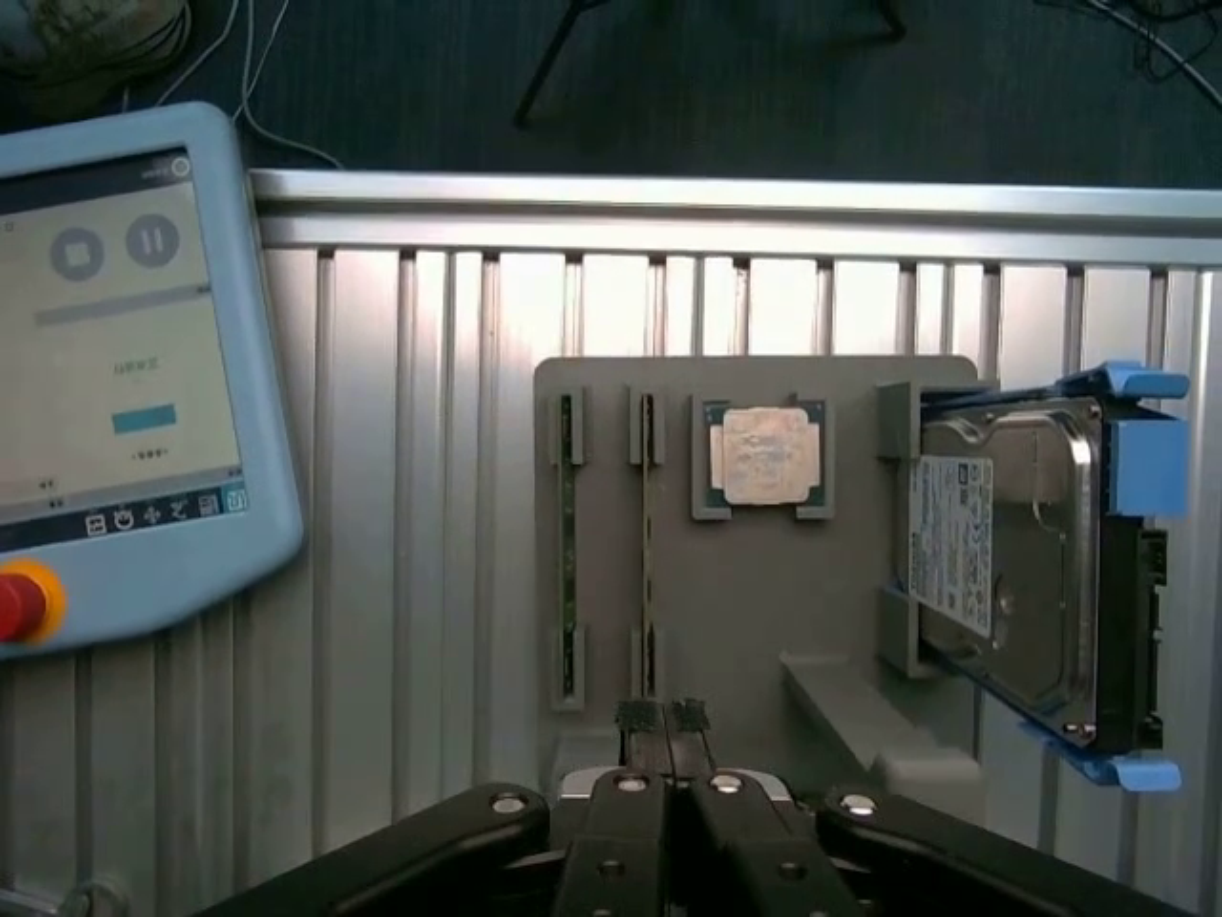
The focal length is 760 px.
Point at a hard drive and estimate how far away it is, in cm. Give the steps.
Position in the image: (1033, 577)
Edge pixels: (1035, 722), (1039, 397)
Size in pixels = √((1039 - 1035)² + (722 - 397)²) = 325 px
Actual size ≈ 10.2 cm
Distance from the camera = focal length · actual size / size in pixels = 760 · 10.2 / 325 = 23.9 cm
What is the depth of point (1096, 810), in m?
0.362
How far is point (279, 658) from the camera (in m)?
0.364
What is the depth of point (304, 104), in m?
1.168
